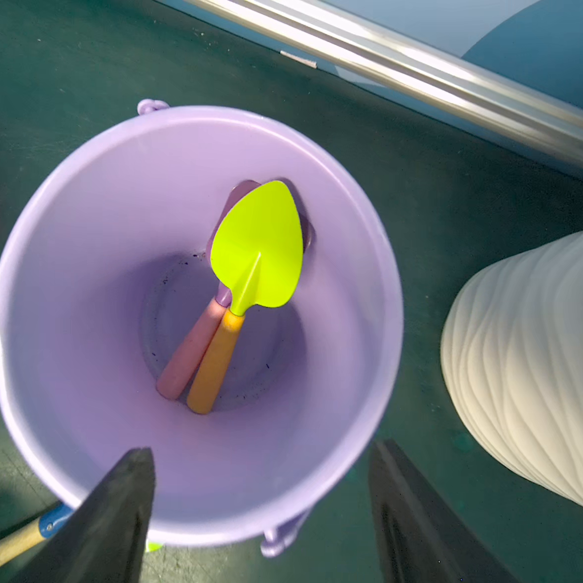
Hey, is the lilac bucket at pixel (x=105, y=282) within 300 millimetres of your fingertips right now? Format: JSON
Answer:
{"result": true}
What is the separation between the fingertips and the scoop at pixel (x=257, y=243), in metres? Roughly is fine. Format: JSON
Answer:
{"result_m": 0.17}
